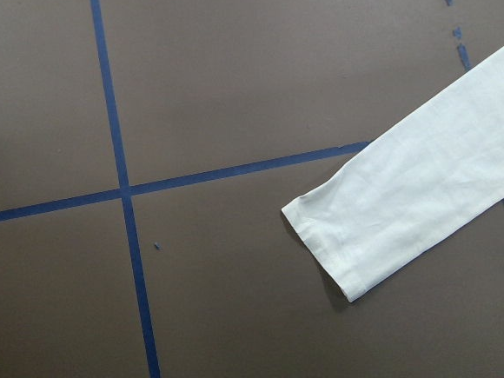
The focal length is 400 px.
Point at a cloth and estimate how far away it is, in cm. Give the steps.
Position in the image: (429, 175)
Endpoints: (391, 128), (461, 225)
Size in the image = sqrt((461 - 391)^2 + (225 - 128)^2) = 120 px
Actual size ≈ 12.6 cm
Depth = focal length * actual size / size in the image = 400 * 12.6 / 120 = 42.0 cm
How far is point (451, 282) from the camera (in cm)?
41.8
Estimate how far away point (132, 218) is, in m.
0.415
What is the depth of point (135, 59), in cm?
44.1
